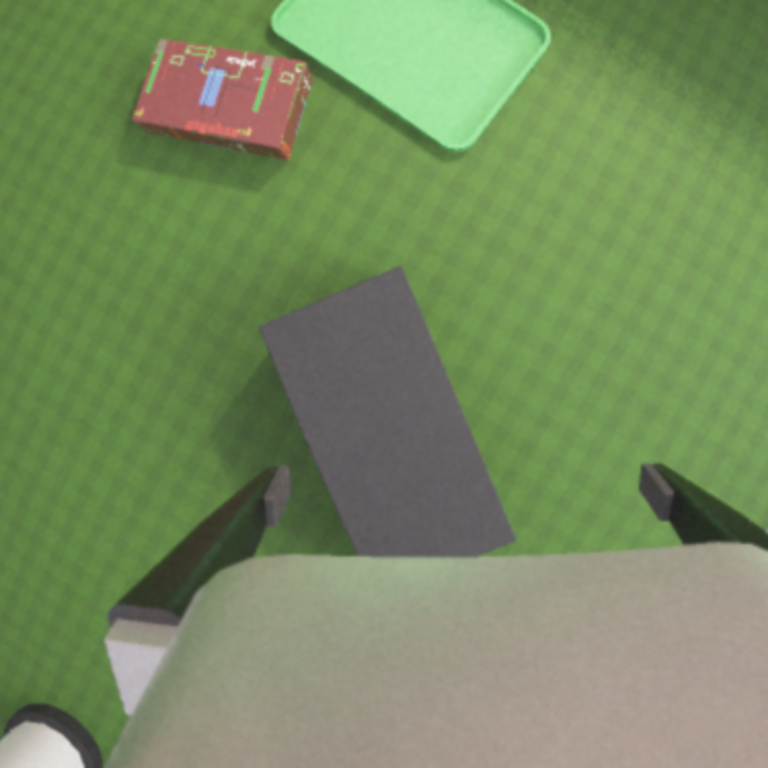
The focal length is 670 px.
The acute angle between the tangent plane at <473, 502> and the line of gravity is 90°.
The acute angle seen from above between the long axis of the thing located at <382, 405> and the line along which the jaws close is 67°.
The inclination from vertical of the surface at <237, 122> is 90°.
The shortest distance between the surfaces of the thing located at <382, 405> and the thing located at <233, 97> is 0.104 m.
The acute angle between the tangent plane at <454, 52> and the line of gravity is 90°.
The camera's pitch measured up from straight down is 5°.
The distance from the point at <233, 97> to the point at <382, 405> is 0.222 m.
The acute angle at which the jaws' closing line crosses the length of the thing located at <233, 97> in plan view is 14°.
